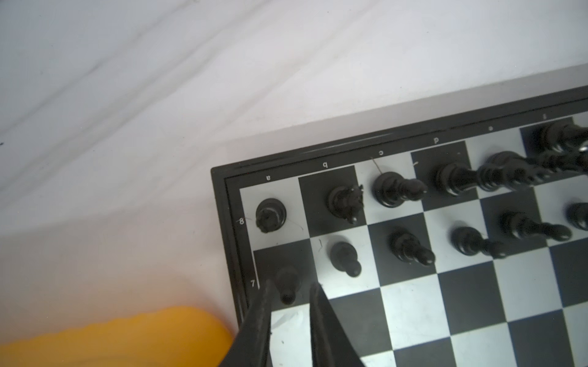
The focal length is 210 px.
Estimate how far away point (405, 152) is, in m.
0.128
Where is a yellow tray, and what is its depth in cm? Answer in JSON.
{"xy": [111, 340], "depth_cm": 13.7}
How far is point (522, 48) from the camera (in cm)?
15.3
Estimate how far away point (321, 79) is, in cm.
15.0
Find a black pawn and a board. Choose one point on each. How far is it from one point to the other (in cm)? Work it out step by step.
Black pawn: at (286, 276), depth ≈ 11.9 cm
Board: at (229, 241), depth ≈ 12.3 cm
Offset across the image ≈ 3.9 cm
Depth offset = 12.3 − 11.9 = 0.4 cm
Distance = √(offset across the image² + depth offset²) = √(3.9² + 0.4²) = 3.9 cm
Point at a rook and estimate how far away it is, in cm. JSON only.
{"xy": [270, 216], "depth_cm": 10.4}
